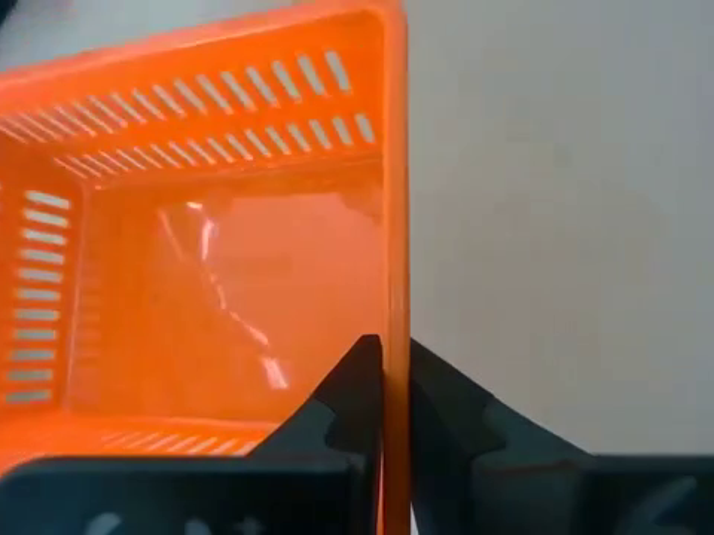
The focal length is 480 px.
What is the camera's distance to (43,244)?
0.193m

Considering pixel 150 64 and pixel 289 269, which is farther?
pixel 289 269

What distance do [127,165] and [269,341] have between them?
93 mm

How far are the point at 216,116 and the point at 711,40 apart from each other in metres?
0.170

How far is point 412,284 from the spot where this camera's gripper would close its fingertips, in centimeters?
9.7

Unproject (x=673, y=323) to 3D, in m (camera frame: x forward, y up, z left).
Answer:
(0.165, -0.019, -0.107)

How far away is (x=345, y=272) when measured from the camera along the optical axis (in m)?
0.169

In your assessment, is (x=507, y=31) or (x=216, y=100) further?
(x=507, y=31)

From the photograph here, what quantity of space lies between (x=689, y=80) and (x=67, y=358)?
261 mm

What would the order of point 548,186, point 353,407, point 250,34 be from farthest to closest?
point 548,186 → point 250,34 → point 353,407

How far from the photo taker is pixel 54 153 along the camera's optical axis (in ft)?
0.618

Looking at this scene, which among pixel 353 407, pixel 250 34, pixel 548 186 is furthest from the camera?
pixel 548 186

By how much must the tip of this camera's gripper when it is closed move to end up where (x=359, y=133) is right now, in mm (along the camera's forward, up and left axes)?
(49, 64, 6)

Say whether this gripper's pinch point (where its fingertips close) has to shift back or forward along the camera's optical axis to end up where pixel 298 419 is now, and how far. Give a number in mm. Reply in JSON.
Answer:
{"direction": "back", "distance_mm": 43}

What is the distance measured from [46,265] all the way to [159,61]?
110mm

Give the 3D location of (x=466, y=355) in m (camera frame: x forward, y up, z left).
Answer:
(0.193, -0.035, -0.043)

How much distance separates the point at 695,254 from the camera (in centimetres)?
16.4

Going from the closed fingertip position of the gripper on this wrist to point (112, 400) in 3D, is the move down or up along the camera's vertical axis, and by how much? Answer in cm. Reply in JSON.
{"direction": "down", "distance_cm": 3.4}

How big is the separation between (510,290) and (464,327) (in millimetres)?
23

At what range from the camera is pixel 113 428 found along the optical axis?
17.8 centimetres

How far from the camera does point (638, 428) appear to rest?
16.7 centimetres

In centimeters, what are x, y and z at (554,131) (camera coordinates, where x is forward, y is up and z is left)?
(18.6, 5.2, -7.5)

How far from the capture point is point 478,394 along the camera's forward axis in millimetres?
76

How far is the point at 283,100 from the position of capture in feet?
0.482

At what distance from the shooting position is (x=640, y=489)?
0.036m
